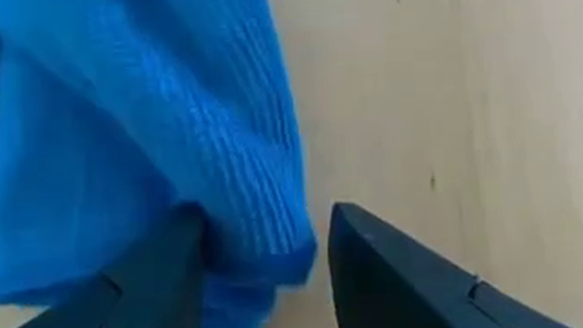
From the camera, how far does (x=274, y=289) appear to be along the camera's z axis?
0.12m

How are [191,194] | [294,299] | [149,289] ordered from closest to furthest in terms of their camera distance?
[149,289] < [191,194] < [294,299]

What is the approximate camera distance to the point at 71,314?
0.205 ft

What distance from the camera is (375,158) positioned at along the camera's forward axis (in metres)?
0.14

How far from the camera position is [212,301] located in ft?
0.37

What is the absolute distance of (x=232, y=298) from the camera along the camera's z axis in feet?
0.37

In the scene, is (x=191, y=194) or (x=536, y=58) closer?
(x=191, y=194)

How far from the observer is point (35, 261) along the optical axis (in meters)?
0.11

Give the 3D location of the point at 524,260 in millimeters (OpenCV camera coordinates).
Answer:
(48, 20, 130)

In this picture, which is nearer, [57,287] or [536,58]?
[57,287]

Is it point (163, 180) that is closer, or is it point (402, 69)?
point (163, 180)

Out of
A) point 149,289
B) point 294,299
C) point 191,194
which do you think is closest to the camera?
point 149,289

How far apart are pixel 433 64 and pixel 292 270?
0.206 feet

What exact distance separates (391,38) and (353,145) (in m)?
0.03

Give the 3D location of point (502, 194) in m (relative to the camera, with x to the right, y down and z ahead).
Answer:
(0.045, 0.006, 0.133)

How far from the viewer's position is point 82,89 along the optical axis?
0.11 m

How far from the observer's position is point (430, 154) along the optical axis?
13.5cm

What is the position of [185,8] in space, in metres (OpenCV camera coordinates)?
(-0.020, -0.030, 0.109)

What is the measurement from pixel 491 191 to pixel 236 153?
0.06 meters

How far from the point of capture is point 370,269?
88mm

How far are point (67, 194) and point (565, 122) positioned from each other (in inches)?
4.29

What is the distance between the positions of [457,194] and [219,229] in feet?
0.19

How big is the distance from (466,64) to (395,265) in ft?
0.24
